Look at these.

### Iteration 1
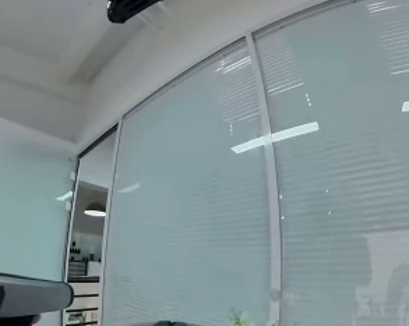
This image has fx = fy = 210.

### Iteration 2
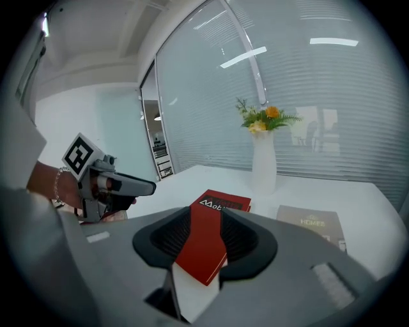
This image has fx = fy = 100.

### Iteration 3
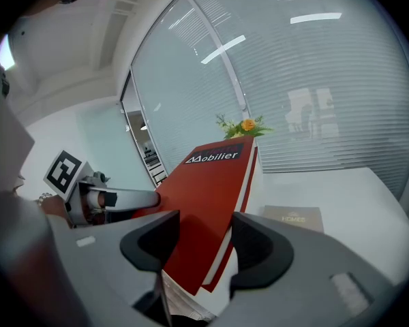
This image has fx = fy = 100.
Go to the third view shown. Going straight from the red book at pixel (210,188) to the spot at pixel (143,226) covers 87mm.
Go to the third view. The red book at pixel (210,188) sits 132mm from the camera.
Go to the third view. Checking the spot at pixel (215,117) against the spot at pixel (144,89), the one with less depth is the spot at pixel (215,117).
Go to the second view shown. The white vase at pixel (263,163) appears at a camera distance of 299mm.
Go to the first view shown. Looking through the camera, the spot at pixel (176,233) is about 928mm away.
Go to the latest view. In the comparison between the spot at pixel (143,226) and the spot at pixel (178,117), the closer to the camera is the spot at pixel (143,226).
